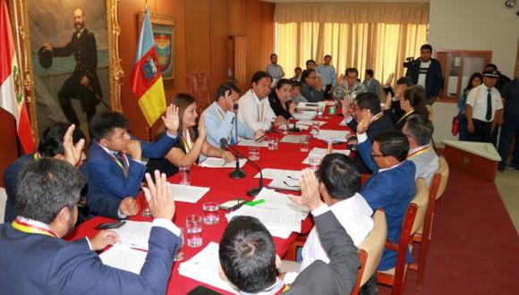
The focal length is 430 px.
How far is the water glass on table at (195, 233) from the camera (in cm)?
211.7
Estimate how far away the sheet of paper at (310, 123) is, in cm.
549.6
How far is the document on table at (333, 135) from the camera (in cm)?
464.8
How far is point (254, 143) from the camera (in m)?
4.248
